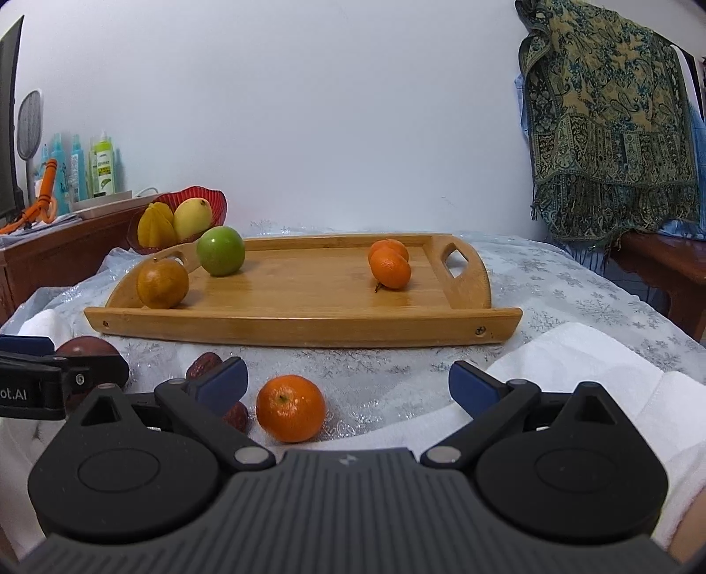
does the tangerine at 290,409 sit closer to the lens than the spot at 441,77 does Yes.
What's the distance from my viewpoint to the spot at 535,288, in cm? About 32.1cm.
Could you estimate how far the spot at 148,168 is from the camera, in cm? About 77.7cm.
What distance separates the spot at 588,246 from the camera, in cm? About 58.1cm.
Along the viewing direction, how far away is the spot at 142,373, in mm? About 206mm.
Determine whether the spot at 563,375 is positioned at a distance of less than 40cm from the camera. Yes.
